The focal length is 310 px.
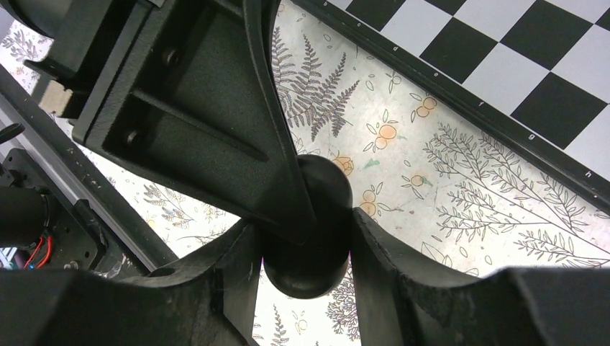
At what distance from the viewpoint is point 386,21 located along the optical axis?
22.8 cm

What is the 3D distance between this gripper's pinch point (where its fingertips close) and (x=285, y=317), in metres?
0.134

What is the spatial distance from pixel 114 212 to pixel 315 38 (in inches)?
10.53

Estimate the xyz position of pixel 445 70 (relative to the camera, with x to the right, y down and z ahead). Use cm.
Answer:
(9.4, -7.2, 21.0)

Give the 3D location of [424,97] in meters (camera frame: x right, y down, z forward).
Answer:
(0.088, -0.059, 0.233)

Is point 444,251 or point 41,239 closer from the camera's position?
point 444,251

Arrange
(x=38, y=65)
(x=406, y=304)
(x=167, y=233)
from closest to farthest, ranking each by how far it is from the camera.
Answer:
(x=406, y=304) → (x=38, y=65) → (x=167, y=233)

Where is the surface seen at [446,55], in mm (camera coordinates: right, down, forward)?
(95, -82, 211)

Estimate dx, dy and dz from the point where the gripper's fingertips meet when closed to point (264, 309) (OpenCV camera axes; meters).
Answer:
(-0.035, 0.089, 0.102)

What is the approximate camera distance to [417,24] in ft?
0.723

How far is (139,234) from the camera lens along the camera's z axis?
1.008ft

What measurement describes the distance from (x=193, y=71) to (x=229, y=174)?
0.122 ft

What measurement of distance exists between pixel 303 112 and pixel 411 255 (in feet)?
0.639

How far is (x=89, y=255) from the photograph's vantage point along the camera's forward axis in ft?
1.022

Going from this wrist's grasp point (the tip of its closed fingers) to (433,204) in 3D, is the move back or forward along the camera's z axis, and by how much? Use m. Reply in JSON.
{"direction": "forward", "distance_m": 0.071}

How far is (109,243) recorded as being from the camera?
1.035ft

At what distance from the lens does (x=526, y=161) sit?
0.205m

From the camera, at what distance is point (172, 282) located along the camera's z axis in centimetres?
6.3

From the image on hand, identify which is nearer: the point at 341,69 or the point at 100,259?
the point at 341,69

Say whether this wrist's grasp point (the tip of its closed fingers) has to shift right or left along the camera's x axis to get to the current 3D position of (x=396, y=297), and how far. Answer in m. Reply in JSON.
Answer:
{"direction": "right", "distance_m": 0.020}

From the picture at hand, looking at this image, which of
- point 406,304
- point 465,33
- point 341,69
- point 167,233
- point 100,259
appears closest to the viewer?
point 406,304

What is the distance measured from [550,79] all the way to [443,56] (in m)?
0.065

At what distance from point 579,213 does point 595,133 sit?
0.165 ft

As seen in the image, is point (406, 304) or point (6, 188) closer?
point (406, 304)

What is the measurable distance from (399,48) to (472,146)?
0.087 m

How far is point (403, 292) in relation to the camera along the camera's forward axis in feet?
0.207

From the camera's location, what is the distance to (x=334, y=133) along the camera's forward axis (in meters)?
0.252
